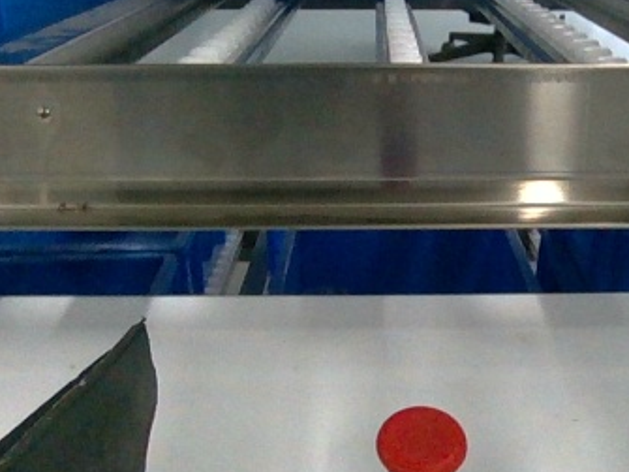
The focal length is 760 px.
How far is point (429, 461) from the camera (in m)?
0.309
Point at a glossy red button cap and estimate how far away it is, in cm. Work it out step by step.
Location: (419, 440)
Endpoints: (376, 443), (466, 443)
Apparent size = 466 - 376 = 90 px
Physical size ~ 3.7 cm
Depth = focal length * physical size / apparent size = 760 * 3.7 / 90 = 31.2 cm
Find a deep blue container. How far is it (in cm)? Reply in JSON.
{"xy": [436, 251], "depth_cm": 120.9}
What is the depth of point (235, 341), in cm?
47.7
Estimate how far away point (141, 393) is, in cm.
9.8
